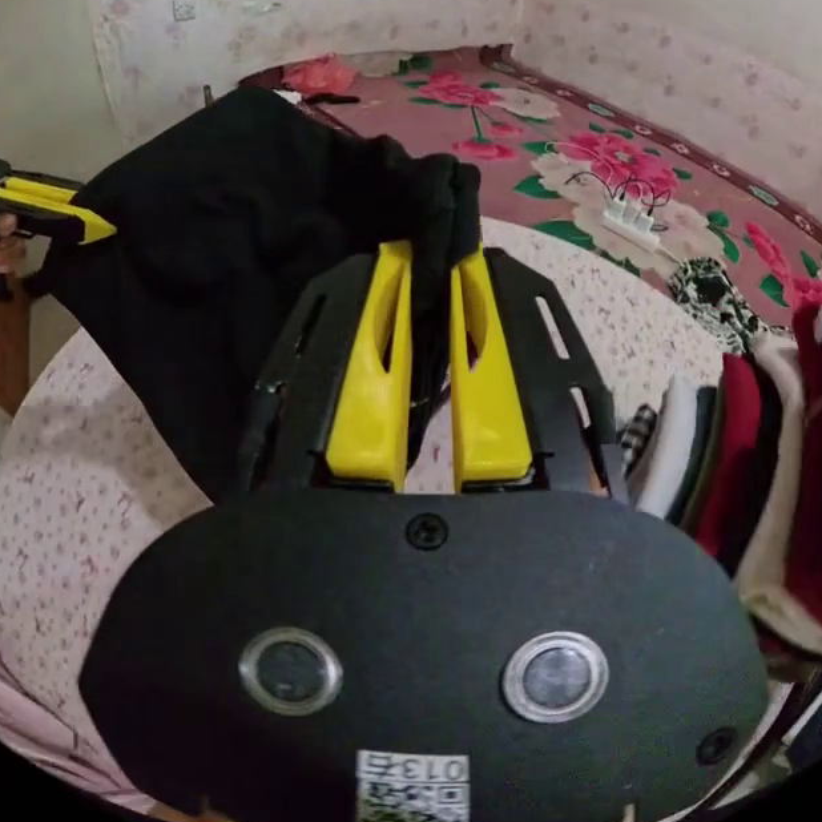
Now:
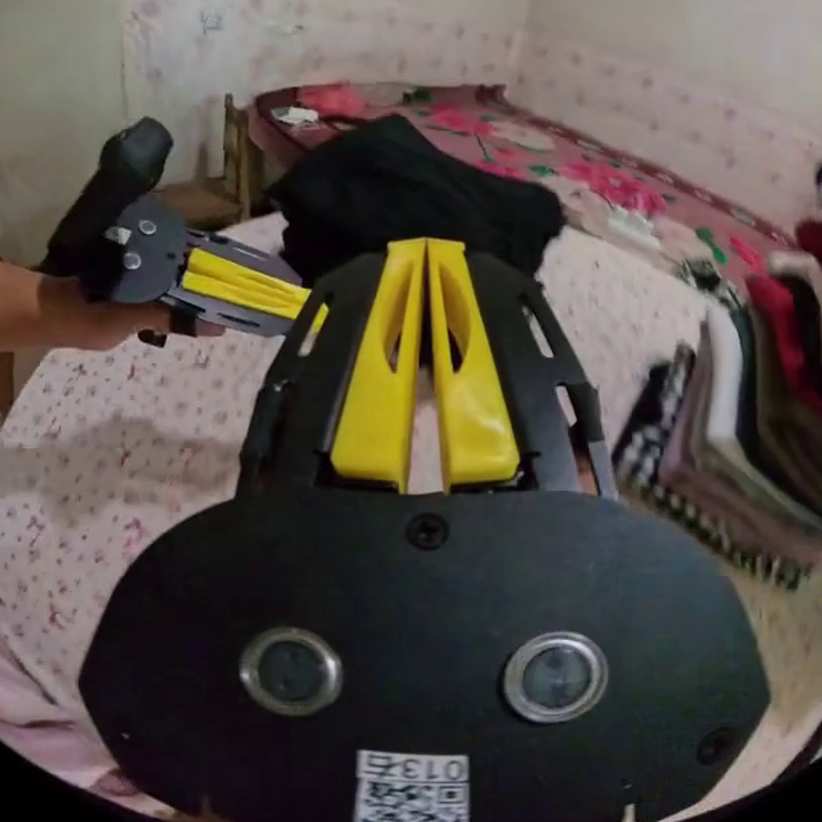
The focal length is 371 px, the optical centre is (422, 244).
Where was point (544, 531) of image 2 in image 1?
on the gripper
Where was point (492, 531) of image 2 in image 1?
on the gripper
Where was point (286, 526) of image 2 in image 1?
on the gripper
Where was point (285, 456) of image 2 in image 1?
on the gripper
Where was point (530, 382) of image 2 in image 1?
on the gripper
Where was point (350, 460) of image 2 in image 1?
on the gripper
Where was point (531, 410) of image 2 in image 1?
on the gripper
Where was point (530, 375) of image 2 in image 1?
on the gripper
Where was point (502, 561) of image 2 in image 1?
on the gripper
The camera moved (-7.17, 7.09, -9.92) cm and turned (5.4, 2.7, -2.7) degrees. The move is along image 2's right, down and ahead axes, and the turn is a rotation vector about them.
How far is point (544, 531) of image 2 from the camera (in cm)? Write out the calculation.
Same point in image 1: it moves with the camera, so can't triangulate
Estimated depth ~ 4.3 cm
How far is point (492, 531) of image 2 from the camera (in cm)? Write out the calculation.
Same point in image 1: it moves with the camera, so can't triangulate
Estimated depth ~ 4.3 cm
